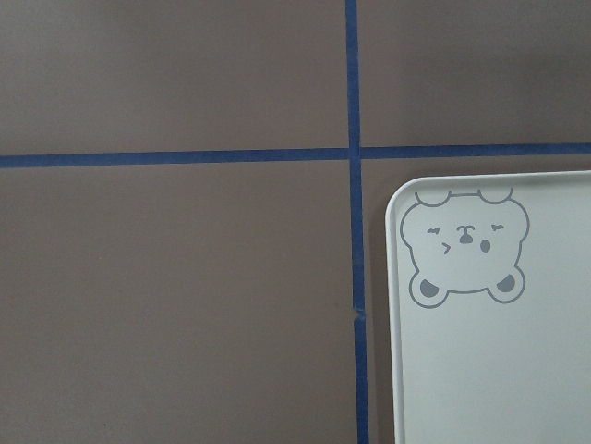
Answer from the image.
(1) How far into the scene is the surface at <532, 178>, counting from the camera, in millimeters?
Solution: 367mm
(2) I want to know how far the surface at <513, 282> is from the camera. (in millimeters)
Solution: 370mm
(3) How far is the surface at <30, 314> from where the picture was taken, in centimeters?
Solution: 35.1cm
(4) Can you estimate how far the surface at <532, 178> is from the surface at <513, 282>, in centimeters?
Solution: 9.1cm
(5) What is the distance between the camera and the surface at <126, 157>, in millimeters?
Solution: 354mm
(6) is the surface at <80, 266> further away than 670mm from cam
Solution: no
